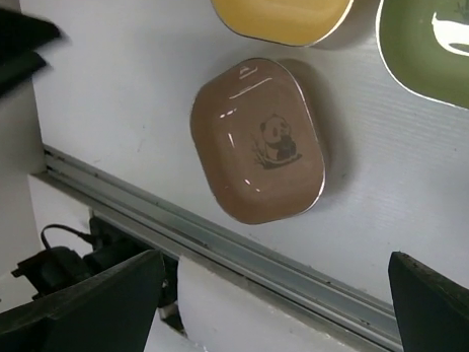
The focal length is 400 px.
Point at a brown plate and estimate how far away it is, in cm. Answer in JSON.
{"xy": [252, 126], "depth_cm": 39.7}
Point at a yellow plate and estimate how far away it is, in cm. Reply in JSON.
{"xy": [288, 6], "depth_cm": 33.7}
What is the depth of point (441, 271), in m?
0.34
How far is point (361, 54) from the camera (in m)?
0.32
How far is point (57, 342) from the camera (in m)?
0.08
